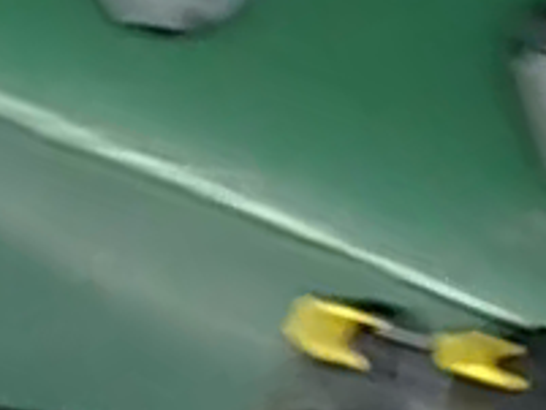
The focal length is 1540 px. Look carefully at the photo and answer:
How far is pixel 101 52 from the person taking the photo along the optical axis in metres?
0.84

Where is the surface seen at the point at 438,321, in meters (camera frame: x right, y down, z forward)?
(0.076, 0.054, 0.706)

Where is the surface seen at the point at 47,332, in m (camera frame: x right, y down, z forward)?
(-0.111, 0.063, 0.764)

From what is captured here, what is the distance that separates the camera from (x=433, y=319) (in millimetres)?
707

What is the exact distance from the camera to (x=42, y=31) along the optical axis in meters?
0.82

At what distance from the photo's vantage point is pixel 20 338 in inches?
30.10

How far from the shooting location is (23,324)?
2.511 feet

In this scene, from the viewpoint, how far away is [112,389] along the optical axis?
0.76 m

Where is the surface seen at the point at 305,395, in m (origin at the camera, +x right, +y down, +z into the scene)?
(0.015, 0.087, 0.706)

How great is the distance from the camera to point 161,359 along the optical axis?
0.75 meters

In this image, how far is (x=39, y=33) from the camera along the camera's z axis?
823 mm

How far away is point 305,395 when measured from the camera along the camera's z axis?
0.71m
